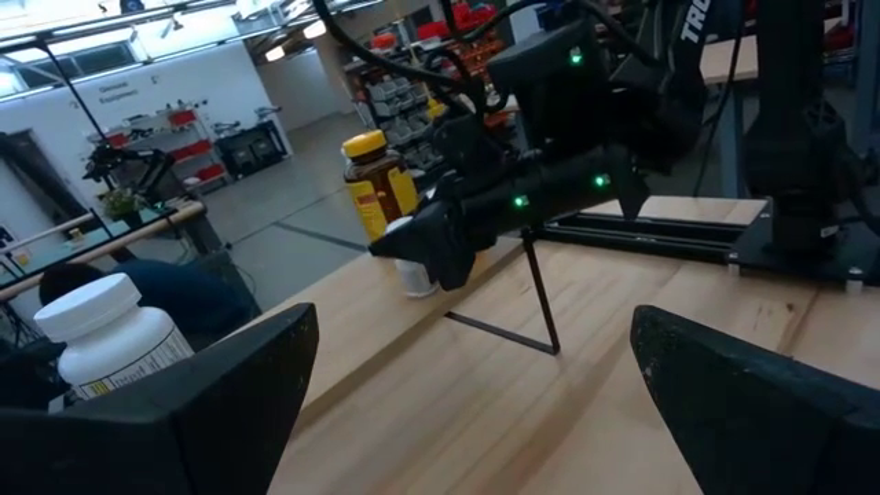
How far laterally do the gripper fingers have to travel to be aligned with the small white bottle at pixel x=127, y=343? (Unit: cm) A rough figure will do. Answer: 20 to the left
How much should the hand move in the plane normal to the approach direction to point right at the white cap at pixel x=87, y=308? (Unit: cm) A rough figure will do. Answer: 22 to the left and 6 down
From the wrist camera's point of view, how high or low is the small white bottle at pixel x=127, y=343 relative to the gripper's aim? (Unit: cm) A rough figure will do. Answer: 9 down
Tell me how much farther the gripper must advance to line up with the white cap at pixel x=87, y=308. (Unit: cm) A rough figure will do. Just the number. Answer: 14
